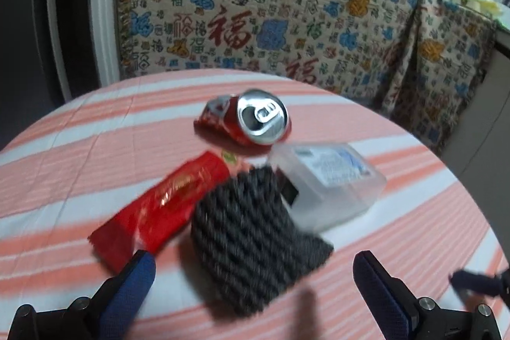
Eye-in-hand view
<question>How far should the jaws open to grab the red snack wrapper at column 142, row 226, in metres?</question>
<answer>0.030 m</answer>
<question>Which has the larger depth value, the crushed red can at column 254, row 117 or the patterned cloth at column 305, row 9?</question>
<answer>Looks like the patterned cloth.</answer>
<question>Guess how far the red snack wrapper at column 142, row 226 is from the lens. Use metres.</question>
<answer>The depth is 0.119 m.</answer>
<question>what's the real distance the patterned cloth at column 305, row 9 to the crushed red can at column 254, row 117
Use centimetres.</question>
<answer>They're about 56.2 cm apart.</answer>
